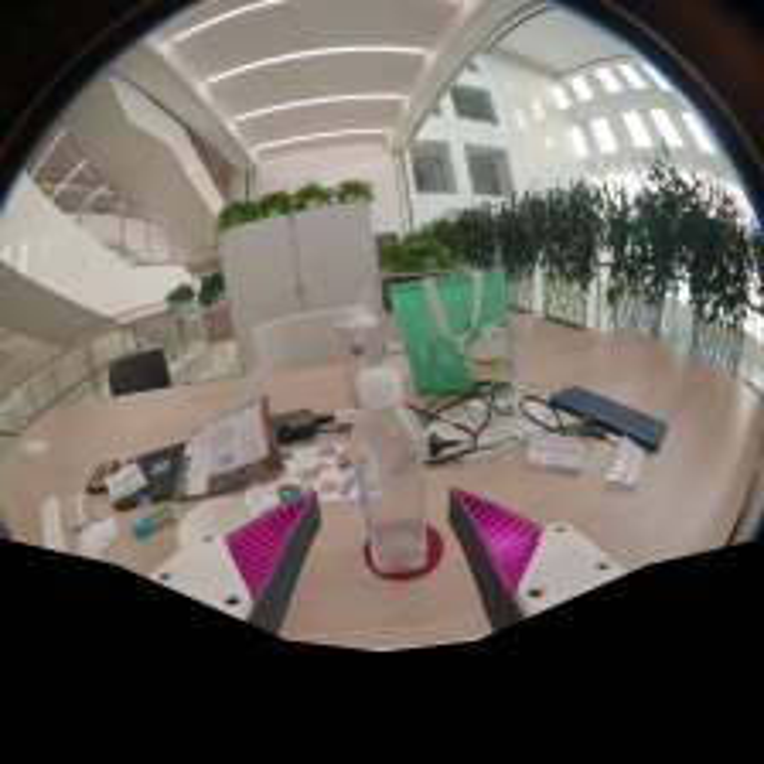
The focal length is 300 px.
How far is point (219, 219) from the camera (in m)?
2.352
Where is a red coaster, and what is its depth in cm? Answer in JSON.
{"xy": [434, 540], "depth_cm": 30.6}
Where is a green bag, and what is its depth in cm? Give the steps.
Location: (455, 329)
Opposite edges: (403, 340), (508, 326)
Size in pixels = sqrt((508 - 403)^2 + (340 - 326)^2) = 106 px
Actual size: about 23.1 cm
Depth = focal length * actual size / size in pixels = 300 * 23.1 / 106 = 65.4 cm
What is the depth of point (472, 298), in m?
0.587
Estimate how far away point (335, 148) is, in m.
4.923
